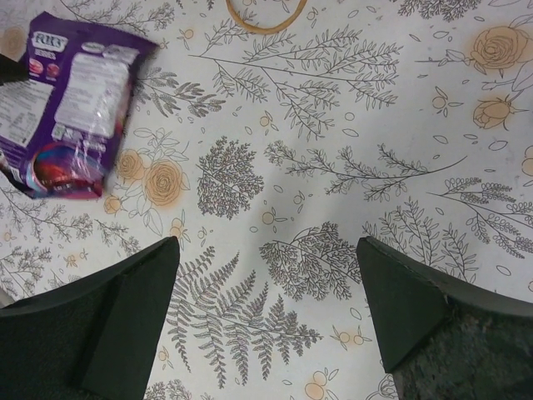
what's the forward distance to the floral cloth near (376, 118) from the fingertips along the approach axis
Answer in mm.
The floral cloth is 101 mm ahead.
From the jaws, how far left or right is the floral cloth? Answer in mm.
Something like 72 mm right.
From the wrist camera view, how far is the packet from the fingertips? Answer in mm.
Around 236 mm to the packet.
